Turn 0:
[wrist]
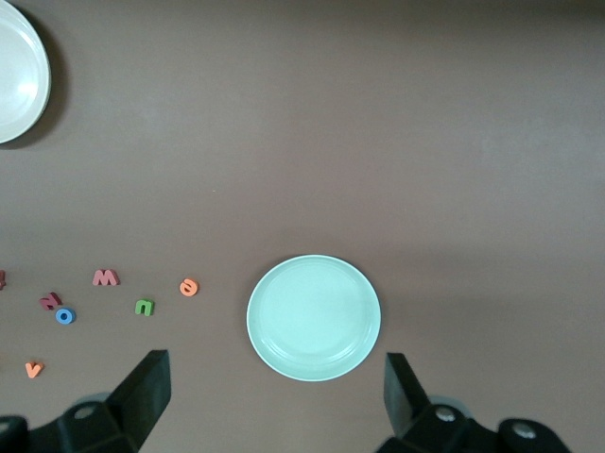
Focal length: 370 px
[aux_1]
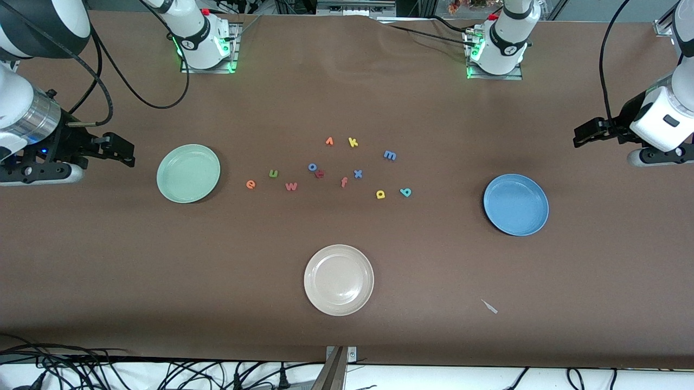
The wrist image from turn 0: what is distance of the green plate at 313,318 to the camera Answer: 56.2 cm.
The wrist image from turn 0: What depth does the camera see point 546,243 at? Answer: 54.9 cm.
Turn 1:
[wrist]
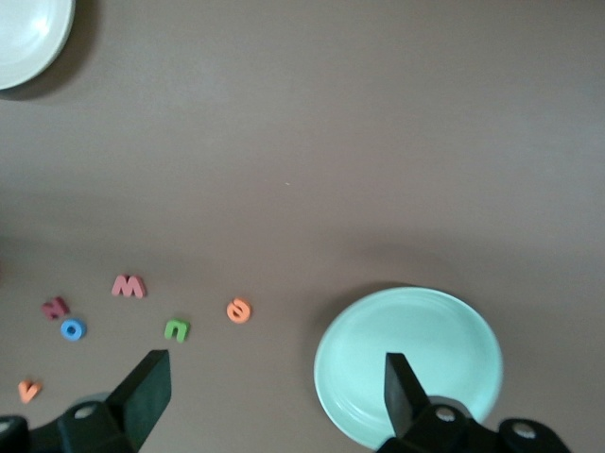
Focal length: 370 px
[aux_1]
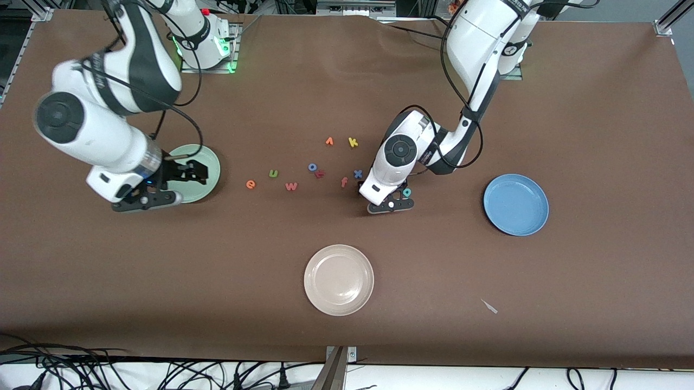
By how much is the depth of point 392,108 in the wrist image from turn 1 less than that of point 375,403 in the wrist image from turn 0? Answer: 22.2 cm.
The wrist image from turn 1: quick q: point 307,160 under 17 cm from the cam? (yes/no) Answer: No.
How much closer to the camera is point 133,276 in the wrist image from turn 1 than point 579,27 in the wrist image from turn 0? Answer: 9.6 cm.
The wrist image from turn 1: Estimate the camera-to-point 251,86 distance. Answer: 37.0 cm.
